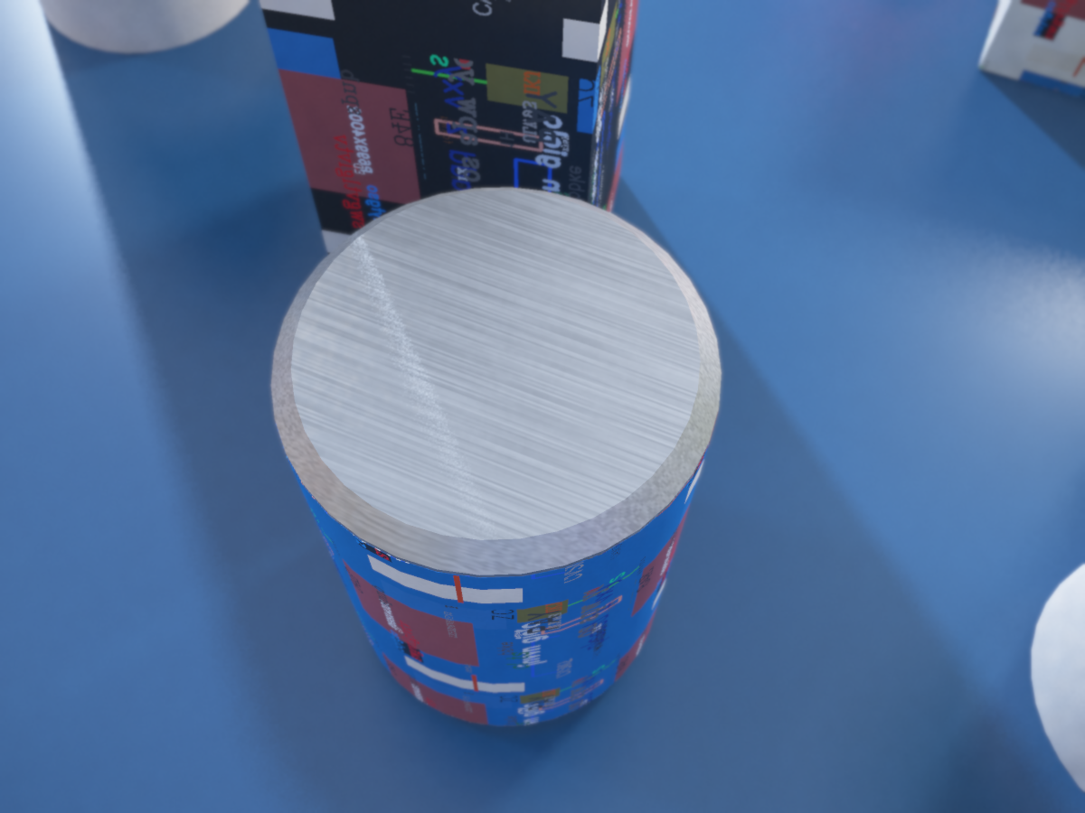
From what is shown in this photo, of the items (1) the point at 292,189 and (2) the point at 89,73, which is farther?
(2) the point at 89,73

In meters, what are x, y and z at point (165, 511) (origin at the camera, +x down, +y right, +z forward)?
(0.027, -0.097, 0.282)

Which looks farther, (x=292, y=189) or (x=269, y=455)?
(x=292, y=189)

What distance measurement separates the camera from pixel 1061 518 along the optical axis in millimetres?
283

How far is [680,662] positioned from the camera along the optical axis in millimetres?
264

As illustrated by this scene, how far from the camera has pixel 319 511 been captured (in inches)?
6.85

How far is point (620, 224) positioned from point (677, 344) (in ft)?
0.086

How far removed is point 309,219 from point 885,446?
0.178 metres

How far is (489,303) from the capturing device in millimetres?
181

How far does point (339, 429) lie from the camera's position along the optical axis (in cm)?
17.0

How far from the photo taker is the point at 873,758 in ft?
0.832

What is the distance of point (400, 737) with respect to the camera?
255 millimetres

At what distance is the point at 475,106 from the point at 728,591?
133 mm

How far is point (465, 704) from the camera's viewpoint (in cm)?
23.7

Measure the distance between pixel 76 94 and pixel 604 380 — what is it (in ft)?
0.840

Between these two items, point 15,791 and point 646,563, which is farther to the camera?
point 15,791

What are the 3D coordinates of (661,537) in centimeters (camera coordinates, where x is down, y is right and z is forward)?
(2.2, 2.0, 18.1)
